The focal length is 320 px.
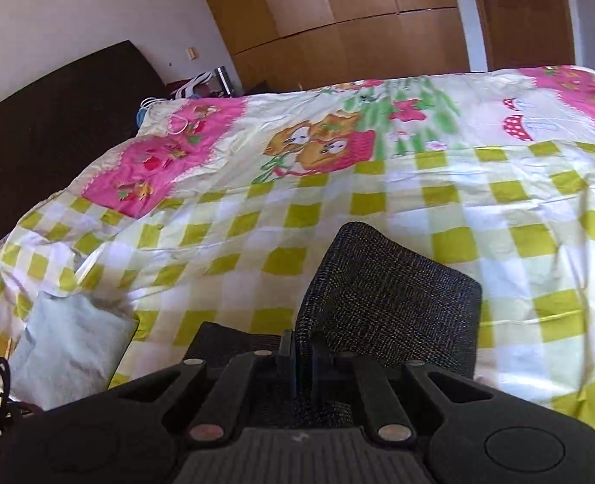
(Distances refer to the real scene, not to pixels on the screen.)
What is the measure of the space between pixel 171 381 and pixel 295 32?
2324mm

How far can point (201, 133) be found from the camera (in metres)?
1.066

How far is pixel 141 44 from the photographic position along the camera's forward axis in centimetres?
132.1

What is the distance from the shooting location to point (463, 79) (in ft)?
2.745

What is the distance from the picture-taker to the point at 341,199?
50.6 centimetres

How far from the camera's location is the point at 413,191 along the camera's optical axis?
468mm

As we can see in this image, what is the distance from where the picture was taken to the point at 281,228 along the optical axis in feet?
1.639

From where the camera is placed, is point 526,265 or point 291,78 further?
point 291,78

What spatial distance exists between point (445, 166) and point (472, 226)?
0.161m

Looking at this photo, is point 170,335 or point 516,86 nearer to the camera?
point 170,335

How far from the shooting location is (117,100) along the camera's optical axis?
1114mm

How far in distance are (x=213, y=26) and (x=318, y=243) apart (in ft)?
7.417

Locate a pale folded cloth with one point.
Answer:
(69,347)

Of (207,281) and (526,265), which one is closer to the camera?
(526,265)

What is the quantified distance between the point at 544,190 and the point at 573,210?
6.3 centimetres

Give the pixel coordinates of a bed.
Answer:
(533,205)

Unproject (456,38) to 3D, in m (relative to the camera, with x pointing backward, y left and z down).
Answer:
(-1.605, -1.025, -1.358)

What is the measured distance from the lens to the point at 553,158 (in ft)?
1.317

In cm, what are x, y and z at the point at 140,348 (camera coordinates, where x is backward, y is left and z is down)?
(-39.7, 22.2, 14.6)
